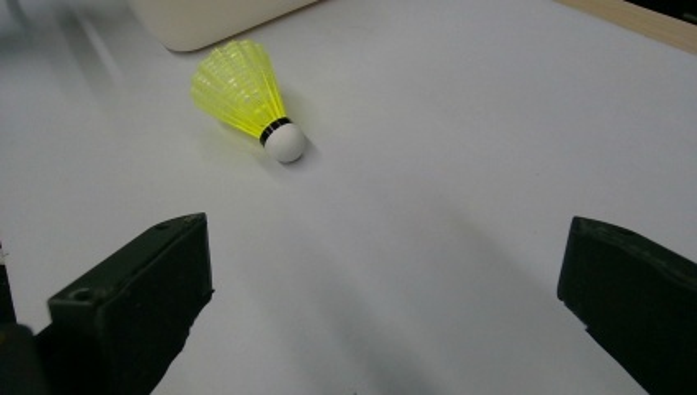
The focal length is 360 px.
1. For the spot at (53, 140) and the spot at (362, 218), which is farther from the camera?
spot at (53, 140)
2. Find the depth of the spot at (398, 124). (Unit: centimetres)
26.6
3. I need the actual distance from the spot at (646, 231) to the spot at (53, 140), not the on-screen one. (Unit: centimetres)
41.4
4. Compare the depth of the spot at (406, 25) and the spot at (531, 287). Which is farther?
spot at (406, 25)
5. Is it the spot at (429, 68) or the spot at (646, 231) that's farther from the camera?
spot at (429, 68)
